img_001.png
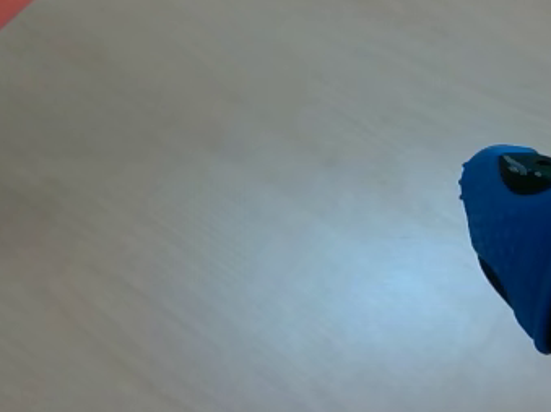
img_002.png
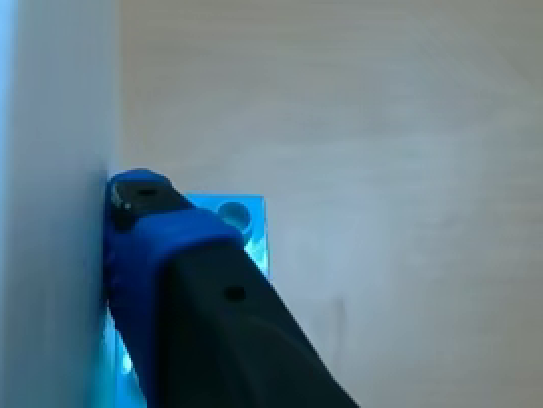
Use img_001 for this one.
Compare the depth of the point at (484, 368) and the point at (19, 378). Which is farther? Farther: the point at (484, 368)
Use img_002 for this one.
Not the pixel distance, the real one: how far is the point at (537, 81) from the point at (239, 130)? Somewhere around 9.3 cm.
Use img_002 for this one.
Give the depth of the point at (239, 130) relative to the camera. That's 22.8 cm.
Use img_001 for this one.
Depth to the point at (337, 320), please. It's roughly 30.5 cm from the lens.
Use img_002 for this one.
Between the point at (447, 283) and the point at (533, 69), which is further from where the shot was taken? The point at (533, 69) is further away.
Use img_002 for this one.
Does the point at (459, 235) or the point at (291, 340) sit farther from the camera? I think the point at (459, 235).
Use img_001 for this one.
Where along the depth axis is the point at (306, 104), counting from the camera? It's roughly 34.9 cm from the lens.
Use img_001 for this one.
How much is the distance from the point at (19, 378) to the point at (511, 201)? Around 23.5 cm.
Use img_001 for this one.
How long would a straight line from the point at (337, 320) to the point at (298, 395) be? It's about 3.9 cm.
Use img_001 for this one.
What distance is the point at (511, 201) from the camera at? It's roughly 9.7 cm from the lens.
